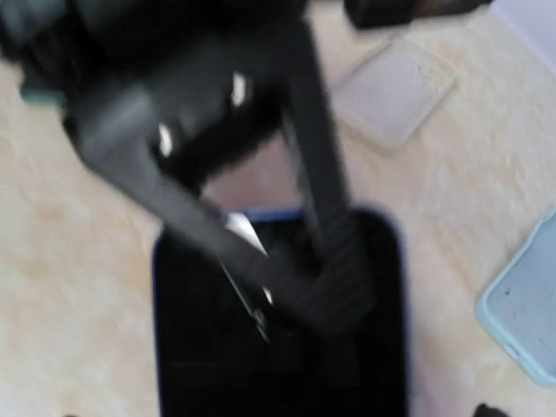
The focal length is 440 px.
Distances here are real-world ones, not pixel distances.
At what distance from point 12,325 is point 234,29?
18.9 centimetres

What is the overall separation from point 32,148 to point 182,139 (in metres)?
0.209

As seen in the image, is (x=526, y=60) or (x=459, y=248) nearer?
(x=459, y=248)

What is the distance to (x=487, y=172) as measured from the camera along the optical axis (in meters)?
0.344

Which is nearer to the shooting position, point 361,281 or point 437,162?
point 361,281

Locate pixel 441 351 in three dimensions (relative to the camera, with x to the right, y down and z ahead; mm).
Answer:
(99, 84, 246)

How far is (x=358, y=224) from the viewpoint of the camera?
0.403 feet

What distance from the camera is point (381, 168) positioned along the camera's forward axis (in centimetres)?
31.8

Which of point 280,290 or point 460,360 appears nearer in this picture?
point 280,290

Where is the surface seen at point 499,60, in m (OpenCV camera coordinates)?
(0.258, -0.170, 0.461)

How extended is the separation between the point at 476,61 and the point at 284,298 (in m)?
0.440

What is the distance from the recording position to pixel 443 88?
396mm

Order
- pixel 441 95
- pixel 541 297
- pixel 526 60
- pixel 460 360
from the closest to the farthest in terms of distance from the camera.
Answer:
pixel 460 360
pixel 541 297
pixel 441 95
pixel 526 60

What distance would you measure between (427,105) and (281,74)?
304mm

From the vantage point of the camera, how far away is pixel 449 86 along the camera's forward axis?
40.1 cm

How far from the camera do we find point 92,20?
84mm

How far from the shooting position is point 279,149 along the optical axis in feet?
1.003

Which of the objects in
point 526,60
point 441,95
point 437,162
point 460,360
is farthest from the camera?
point 526,60

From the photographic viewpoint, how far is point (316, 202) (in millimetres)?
110

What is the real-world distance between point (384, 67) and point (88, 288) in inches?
12.25

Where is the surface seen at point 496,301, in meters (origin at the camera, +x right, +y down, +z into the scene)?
(0.147, 0.061, 0.271)

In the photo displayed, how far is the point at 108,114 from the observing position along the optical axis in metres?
0.100

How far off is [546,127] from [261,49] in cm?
41.7
